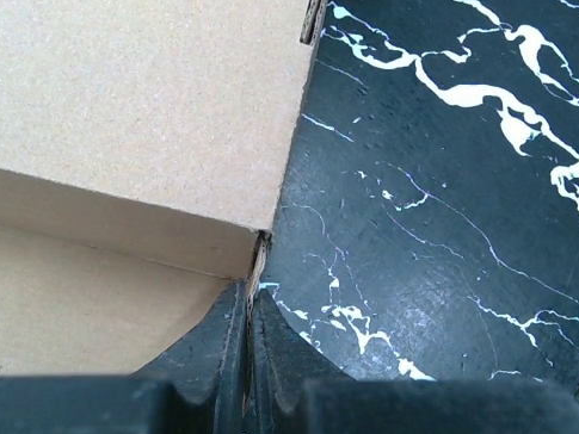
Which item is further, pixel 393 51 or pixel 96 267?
pixel 393 51

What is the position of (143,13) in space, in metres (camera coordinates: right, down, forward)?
(-0.041, -0.057, 0.130)

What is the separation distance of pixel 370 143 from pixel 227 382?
15.0cm

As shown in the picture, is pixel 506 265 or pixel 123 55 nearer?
pixel 123 55

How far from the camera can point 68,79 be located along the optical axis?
125 millimetres

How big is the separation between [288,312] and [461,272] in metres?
0.072

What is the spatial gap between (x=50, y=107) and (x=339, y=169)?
4.56 inches

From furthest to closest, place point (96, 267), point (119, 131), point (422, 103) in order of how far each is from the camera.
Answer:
1. point (422, 103)
2. point (96, 267)
3. point (119, 131)

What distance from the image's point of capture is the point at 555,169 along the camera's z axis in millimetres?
213

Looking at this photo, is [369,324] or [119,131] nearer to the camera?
[119,131]

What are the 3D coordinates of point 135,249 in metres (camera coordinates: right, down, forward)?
(-0.054, 0.012, 0.161)

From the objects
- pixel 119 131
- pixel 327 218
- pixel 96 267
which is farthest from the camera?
pixel 327 218

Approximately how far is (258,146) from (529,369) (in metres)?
0.140

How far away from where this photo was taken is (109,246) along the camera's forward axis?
0.540 ft

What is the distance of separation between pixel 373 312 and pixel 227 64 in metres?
0.107

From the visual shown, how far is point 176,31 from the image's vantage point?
0.427 feet

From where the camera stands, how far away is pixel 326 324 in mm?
179

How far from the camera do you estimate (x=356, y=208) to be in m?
0.196

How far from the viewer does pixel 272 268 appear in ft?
0.601

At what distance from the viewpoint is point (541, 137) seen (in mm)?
218

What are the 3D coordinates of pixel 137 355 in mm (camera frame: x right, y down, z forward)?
(-55, 50, 162)

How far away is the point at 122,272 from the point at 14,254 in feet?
0.133

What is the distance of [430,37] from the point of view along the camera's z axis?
0.228 metres
